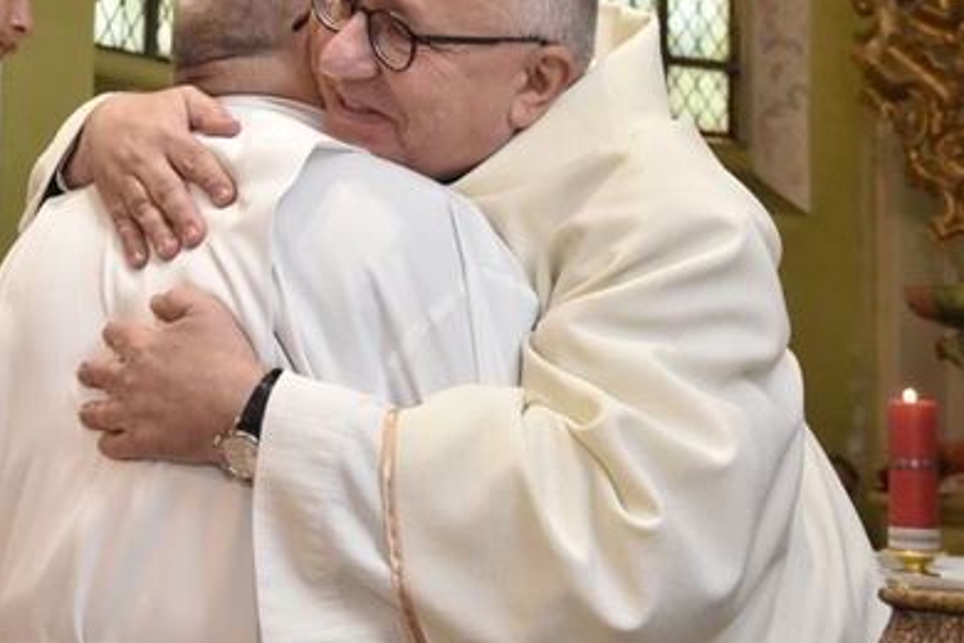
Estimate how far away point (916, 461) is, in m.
3.787
